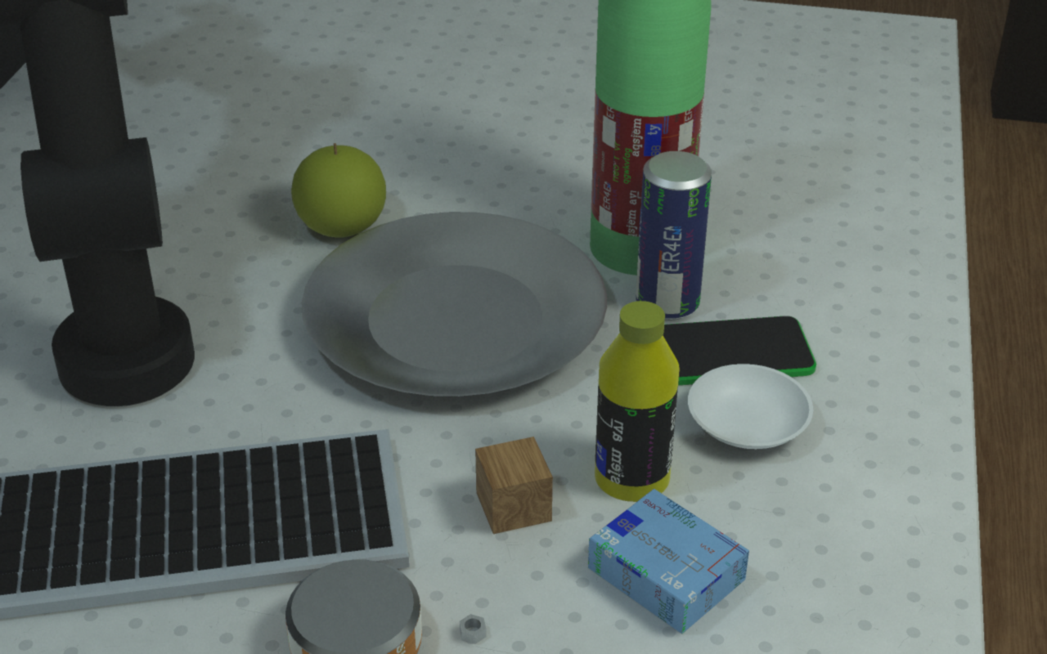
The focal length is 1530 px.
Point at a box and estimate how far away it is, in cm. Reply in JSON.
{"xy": [667, 560], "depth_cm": 100.4}
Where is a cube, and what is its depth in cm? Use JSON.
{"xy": [514, 485], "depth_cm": 104.0}
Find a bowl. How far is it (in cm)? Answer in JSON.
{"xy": [750, 405], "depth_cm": 116.4}
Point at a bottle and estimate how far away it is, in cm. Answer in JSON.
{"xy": [636, 406], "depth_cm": 103.3}
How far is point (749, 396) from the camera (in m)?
1.17
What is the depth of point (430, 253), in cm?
131.2
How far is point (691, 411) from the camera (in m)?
1.13
